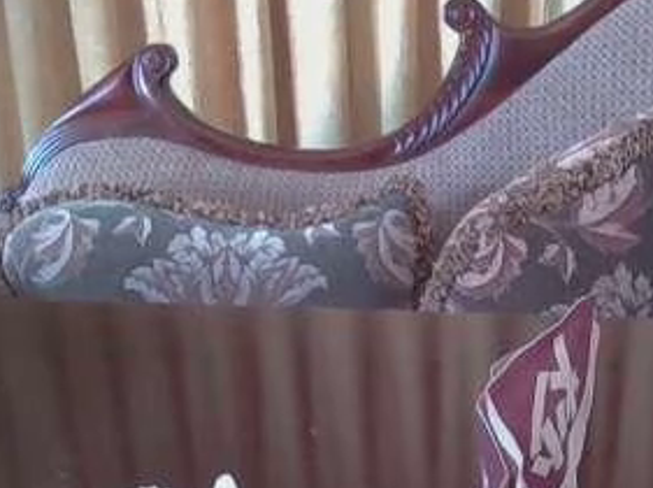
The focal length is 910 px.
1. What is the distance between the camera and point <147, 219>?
1.53 meters
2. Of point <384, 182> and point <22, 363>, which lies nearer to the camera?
point <22, 363>
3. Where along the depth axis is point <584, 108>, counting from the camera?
1.51 meters
